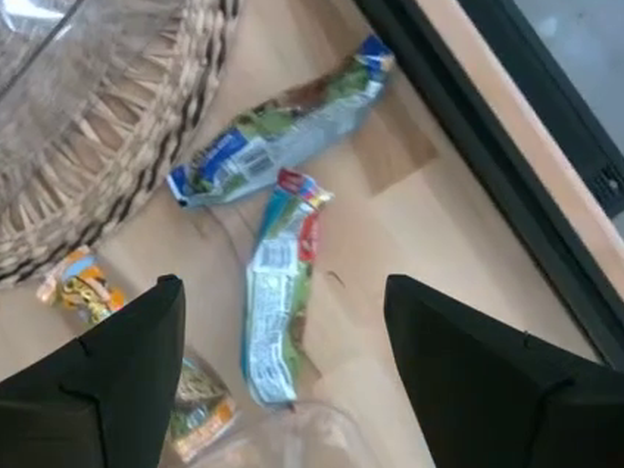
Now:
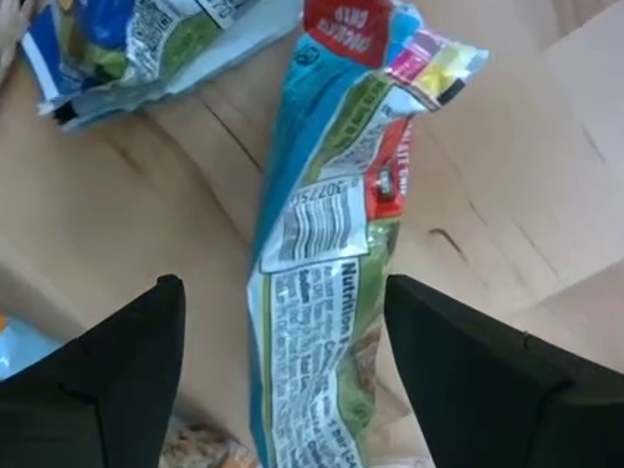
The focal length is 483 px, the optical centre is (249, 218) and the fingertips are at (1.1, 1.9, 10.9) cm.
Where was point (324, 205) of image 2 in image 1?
[279, 247]
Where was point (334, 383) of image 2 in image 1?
[281, 340]
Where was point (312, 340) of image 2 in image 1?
[271, 308]
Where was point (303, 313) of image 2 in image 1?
[268, 294]
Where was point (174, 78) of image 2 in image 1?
[227, 196]
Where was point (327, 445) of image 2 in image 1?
[275, 368]
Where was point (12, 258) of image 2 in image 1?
[132, 272]
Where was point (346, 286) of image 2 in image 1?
[287, 287]
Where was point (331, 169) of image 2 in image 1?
[282, 230]
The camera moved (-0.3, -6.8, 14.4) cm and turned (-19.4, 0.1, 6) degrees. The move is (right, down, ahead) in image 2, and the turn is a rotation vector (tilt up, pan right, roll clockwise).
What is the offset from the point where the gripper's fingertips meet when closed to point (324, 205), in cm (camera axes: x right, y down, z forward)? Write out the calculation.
Match in image 1: (279, 247)
Lens distortion: small
Corrected for the turn = (279, 247) rotated by (19.4, -0.1, -6) degrees = (273, 77)
Shift in y = 77 - 205 = -128 px
Pixels from centre = 77 - 218 = -141 px
Depth = (focal length × move down - pixels from centre × move ahead) / shift = (483 × (-6.8) - (-141) × 14.4) / (-128) = (-3284.4 - (-2030.4)) / (-128) = -1254 / (-128) = 9.8 cm
Right of the camera = (x - centre x) × depth / focal length = (324 - 249) × 9.8 / 483 = 1.5 cm
Down from the camera = (y - centre y) × depth / focal length = (205 - 218) × 9.8 / 483 = -0.3 cm
From the fingertips = (right, down, depth) - fingertips = (1.5, -0.3, 9.8) - (1.1, 1.9, 10.9) = (0.4, -2.2, -1.1) cm
Between the fingers? no
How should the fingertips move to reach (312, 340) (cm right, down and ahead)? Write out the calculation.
Match in image 1: (271, 308)
Lens distortion: small
Corrected for the turn = (271, 308) rotated by (19.4, -0.1, -6) degrees = (271, 140)
Shift in y = 140 - 340 = -200 px
Pixels from centre = 140 - 218 = -78 px
Depth = (focal length × move down - pixels from centre × move ahead) / shift = (483 × (-6.8) - (-78) × 14.4) / (-200) = (-3284.4 - (-1123.2)) / (-200) = -2161.2 / (-200) = 10.8 cm
Right of the camera = (x - centre x) × depth / focal length = (312 - 249) × 10.8 / 483 = 1.4 cm
Down from the camera = (y - centre y) × depth / focal length = (340 - 218) × 10.8 / 483 = 2.7 cm
From the fingertips = (right, down, depth) - fingertips = (1.4, 2.7, 10.8) - (1.1, 1.9, 10.9) = (0.3, 0.8, -0.1) cm
Between the fingers? yes
